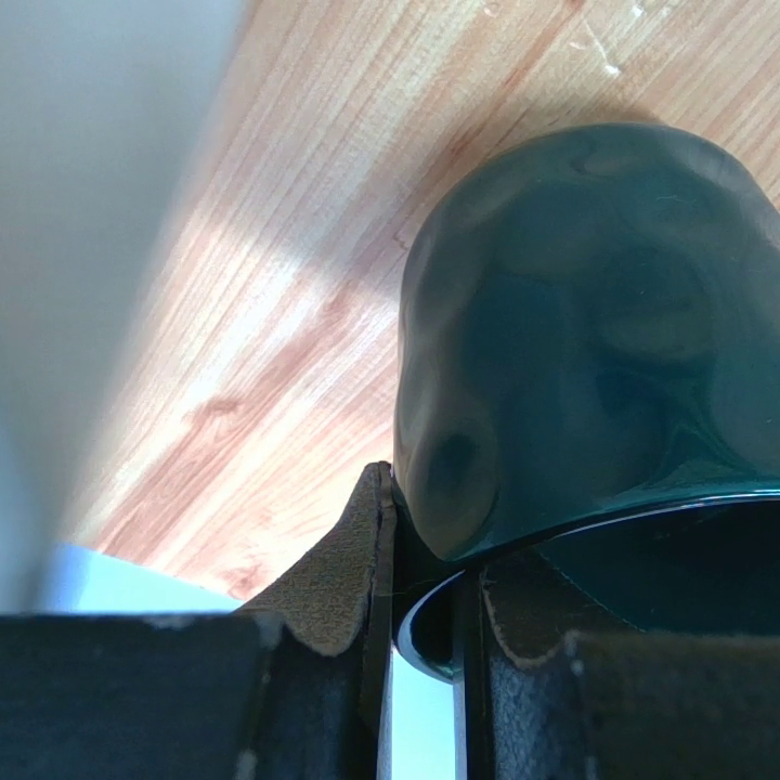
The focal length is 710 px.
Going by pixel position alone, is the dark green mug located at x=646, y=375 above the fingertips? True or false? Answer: True
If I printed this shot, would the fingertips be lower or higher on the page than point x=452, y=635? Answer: Higher
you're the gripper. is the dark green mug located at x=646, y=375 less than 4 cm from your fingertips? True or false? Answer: False
